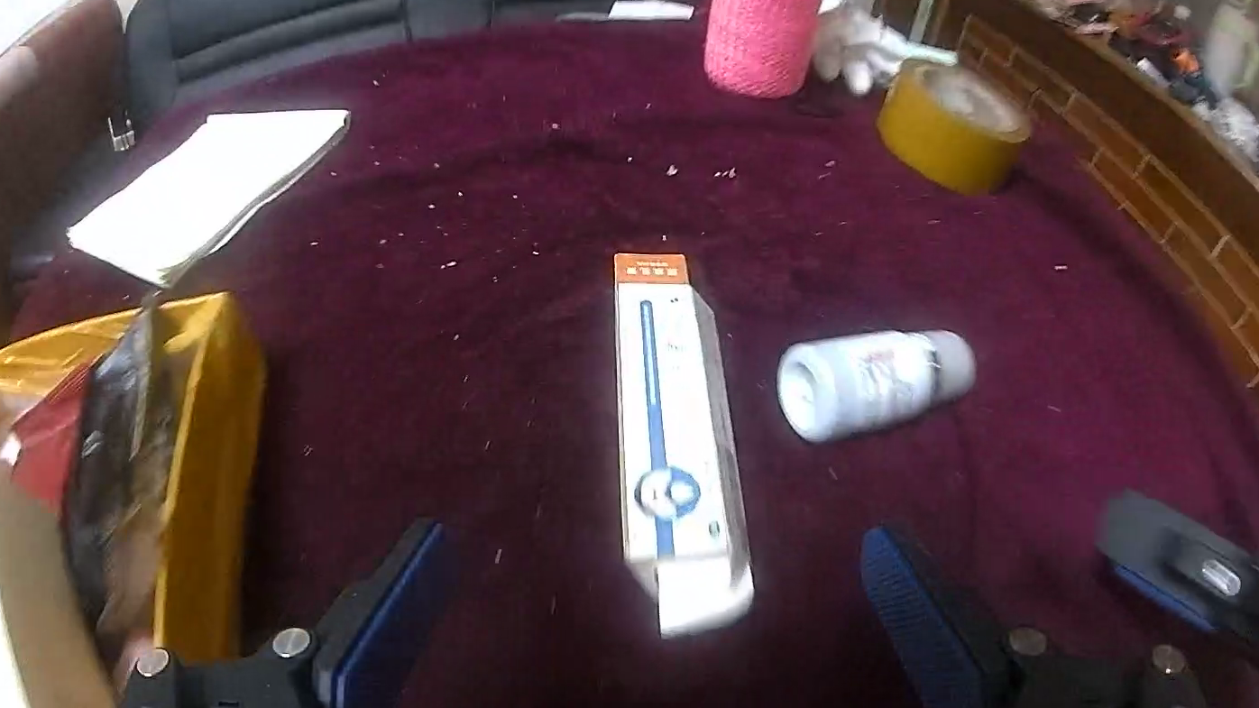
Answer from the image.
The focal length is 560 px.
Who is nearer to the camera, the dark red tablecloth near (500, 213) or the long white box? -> long white box
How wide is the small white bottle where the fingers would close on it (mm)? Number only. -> 35
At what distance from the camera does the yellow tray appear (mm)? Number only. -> 148
